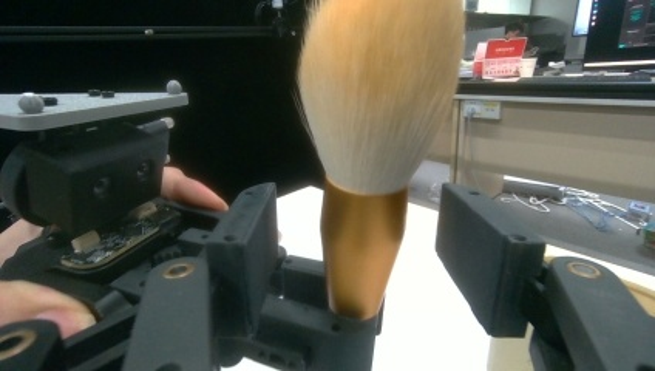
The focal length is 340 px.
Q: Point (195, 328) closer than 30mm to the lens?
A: no
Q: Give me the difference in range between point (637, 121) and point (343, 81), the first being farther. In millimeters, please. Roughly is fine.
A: ~1118mm
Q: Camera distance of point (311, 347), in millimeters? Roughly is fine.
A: ~83mm
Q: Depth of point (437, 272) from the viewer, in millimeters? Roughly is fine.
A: ~413mm
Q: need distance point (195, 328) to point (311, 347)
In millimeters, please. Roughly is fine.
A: ~32mm
